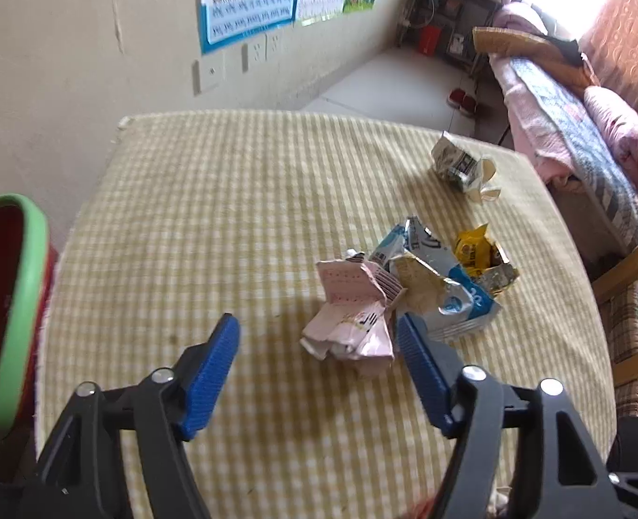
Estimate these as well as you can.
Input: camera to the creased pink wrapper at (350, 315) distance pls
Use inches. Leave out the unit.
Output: 6.0
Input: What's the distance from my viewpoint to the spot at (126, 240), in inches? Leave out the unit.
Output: 7.4
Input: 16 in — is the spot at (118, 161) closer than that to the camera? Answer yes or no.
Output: yes
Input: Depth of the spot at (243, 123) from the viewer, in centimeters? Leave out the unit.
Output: 26.9
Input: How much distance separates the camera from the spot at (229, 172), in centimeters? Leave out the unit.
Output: 23.4
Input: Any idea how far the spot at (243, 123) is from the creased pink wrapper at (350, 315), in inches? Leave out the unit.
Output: 9.0
